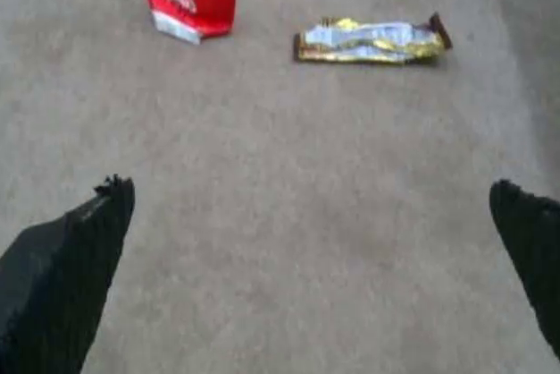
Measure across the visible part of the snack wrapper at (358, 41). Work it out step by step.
Physical size ~ 20.4 cm
Edges: (293, 44), (449, 37)
Size in the image = sqrt((449 - 293)**2 + (44 - 37)**2) = 156 px
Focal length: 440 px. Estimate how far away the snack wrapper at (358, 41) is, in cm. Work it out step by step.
Distance from the camera = focal length * physical size / size in the image = 440 * 20.4 / 156 = 57.5 cm
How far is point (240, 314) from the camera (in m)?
0.353
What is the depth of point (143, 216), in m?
0.409
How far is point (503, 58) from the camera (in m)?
0.579
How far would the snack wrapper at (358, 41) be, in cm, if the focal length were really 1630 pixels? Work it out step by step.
Distance from the camera = focal length * physical size / size in the image = 1630 * 20.4 / 156 = 213.2 cm
